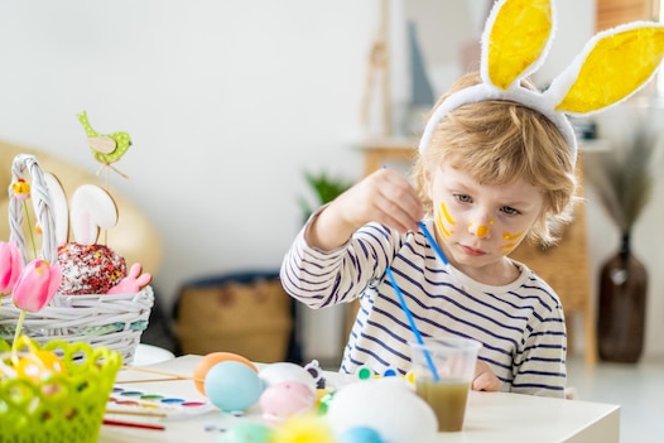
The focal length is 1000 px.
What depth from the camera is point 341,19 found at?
4110mm

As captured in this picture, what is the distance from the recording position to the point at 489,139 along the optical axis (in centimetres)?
136

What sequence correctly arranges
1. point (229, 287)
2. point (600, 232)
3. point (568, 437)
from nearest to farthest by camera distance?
point (568, 437) → point (229, 287) → point (600, 232)

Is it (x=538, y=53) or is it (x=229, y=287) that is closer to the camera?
(x=538, y=53)

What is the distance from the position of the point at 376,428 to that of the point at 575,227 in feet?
11.6

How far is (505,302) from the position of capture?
148 centimetres

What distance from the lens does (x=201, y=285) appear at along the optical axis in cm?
378

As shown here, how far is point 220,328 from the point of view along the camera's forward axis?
370 cm

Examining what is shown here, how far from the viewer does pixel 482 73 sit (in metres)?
1.34

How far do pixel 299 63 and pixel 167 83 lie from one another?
0.55 meters

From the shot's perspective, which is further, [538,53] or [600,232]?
[600,232]

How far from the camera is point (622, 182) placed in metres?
4.25

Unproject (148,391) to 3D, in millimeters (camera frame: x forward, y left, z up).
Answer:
(1091, 199, -185)

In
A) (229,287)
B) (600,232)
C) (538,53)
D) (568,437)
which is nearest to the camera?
(568,437)

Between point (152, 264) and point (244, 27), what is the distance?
1.23 meters

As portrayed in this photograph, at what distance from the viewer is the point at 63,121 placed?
12.4 ft

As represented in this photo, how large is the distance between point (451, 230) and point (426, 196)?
0.18 m

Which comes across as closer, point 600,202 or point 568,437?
point 568,437

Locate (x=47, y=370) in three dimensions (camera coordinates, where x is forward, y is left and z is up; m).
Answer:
(0.87, 0.25, -0.13)

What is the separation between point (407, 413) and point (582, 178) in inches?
144

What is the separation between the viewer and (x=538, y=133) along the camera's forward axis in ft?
4.52

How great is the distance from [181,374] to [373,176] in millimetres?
332

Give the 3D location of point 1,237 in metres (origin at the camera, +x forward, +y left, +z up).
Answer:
(3.30, 1.08, -0.05)
